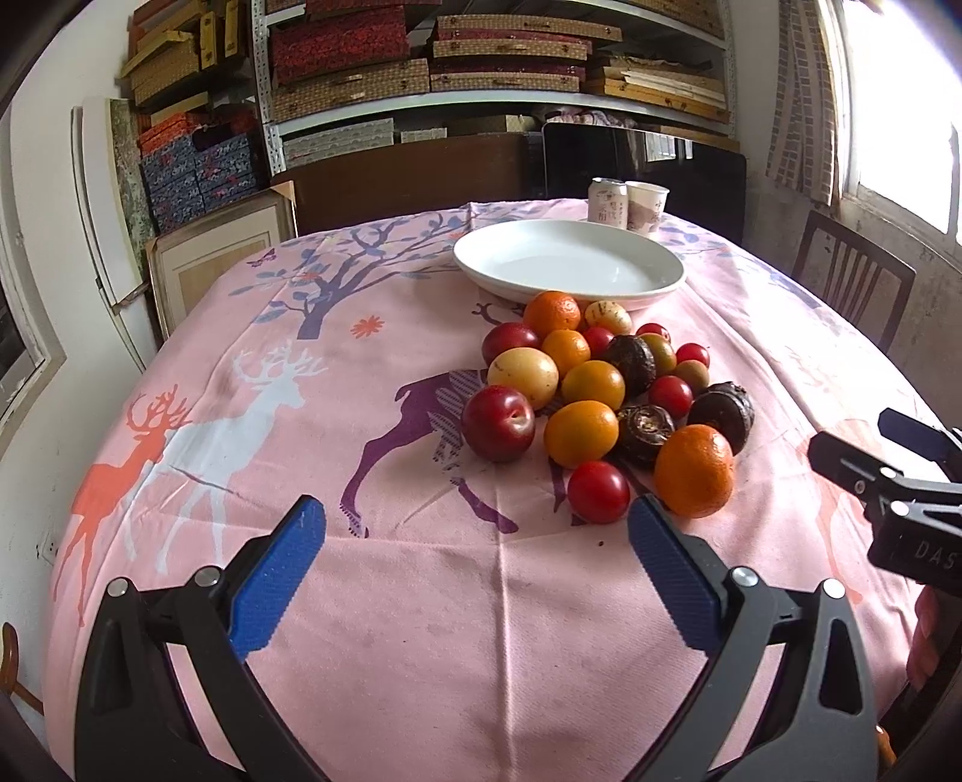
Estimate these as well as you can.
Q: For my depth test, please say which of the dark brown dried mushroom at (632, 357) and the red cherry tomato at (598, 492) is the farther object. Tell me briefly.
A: The dark brown dried mushroom sits farther back.
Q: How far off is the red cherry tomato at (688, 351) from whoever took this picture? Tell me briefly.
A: The red cherry tomato at (688, 351) sits about 244 millimeters away.
